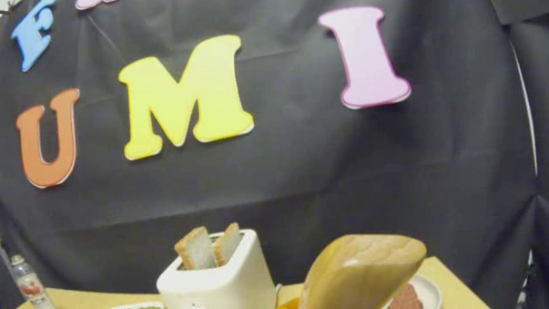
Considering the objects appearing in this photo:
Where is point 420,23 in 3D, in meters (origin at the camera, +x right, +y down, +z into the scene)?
(0.375, -0.422, 0.646)

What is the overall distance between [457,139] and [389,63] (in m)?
0.277

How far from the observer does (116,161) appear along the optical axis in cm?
71.0

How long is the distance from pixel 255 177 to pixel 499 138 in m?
0.655

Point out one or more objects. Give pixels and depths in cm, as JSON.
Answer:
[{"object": "wooden spoon", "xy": [350, 297], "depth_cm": 7.6}]

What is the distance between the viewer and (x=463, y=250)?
62.5 cm

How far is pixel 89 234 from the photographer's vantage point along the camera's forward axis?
694 mm

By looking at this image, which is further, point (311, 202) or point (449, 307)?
point (311, 202)

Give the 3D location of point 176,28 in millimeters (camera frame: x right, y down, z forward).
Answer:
(-293, -415, 736)

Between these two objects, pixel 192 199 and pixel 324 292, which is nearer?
pixel 324 292

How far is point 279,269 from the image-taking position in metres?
0.667

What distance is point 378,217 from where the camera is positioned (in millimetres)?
649

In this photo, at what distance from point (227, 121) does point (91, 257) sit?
0.607 m

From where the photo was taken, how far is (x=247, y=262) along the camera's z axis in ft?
1.313

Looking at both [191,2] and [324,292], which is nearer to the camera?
[324,292]

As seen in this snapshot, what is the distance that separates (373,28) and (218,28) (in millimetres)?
411

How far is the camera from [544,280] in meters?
0.518

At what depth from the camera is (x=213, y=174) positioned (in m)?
0.693
